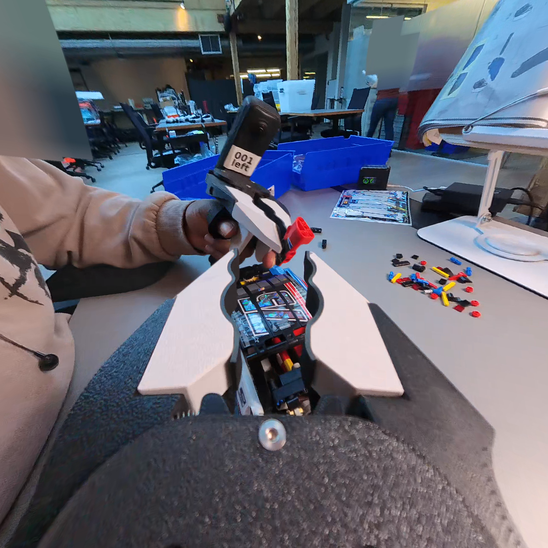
- camera depth of the surface at column 308, row 101: 397 centimeters
- the surface at column 537, row 25 distance to camera: 27 centimeters
- the surface at column 67, row 278 vs the surface at column 367, row 521 closest: the surface at column 367, row 521
- range to the surface at column 38, row 346: 21 centimeters
- the surface at column 245, row 359 depth (from camera): 17 centimeters
- point-to-point distance the surface at column 38, row 346–the surface at column 67, row 278: 17 centimeters
- the surface at column 155, row 115 range from camera: 480 centimeters
